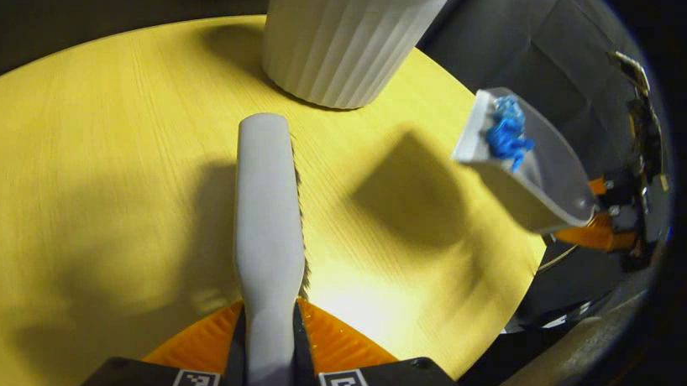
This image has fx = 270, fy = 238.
1. The point at (201, 85) is how far from the camera (inches)?
9.1 inches.
2. Locate the yellow round desktop and estimate the distance from the camera (inches).
(70, 213), 4.8 inches
3. I want to know how far the bin at (348, 16) is from the camera. (Unit: inches)
7.2 inches.
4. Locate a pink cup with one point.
I can't tell, because I don't see any pink cup.
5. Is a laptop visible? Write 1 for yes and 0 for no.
0
